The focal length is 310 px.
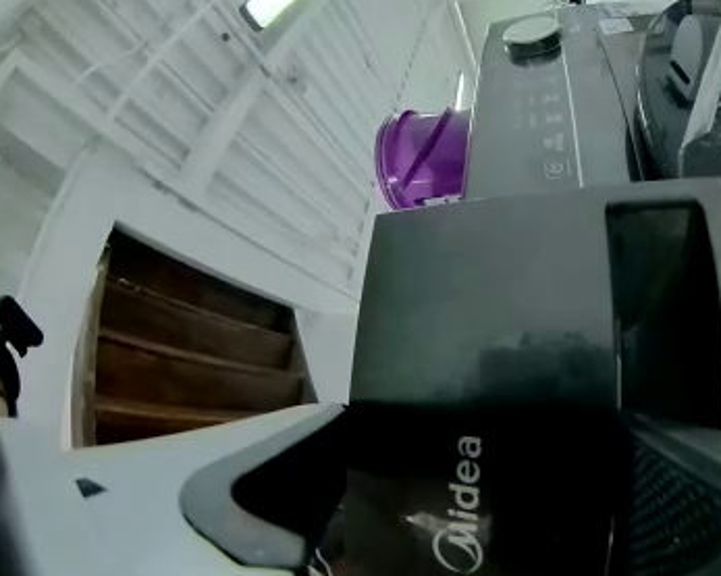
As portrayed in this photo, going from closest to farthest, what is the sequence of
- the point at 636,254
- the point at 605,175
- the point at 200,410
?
the point at 636,254 < the point at 605,175 < the point at 200,410

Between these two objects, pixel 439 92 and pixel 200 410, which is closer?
pixel 200 410

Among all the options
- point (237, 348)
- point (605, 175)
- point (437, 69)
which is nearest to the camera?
point (605, 175)

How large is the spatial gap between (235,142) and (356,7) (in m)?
2.098

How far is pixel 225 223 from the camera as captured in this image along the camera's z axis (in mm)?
1713

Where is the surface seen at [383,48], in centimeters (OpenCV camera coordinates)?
(7.6, -270.5, 311.4)

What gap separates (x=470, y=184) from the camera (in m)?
0.235

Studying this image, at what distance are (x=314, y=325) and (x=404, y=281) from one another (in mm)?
2192

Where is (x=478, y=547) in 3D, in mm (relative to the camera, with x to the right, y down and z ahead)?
(32, 87, 84)

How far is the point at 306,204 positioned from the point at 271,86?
2.995 ft

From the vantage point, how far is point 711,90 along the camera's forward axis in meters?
0.086

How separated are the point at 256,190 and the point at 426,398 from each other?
2273 millimetres

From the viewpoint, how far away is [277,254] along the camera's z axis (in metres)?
2.019

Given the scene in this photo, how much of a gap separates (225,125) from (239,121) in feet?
0.331

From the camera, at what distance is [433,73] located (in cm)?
410.4

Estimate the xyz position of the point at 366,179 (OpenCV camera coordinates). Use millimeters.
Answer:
(27, -1095, 3181)

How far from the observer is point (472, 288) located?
0.103m

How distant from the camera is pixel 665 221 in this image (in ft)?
0.235

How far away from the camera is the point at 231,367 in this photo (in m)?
1.625

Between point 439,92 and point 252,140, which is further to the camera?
point 439,92

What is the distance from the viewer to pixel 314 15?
200.7 cm

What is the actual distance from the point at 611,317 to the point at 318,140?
9.254 ft

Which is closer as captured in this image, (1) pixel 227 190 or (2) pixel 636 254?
(2) pixel 636 254
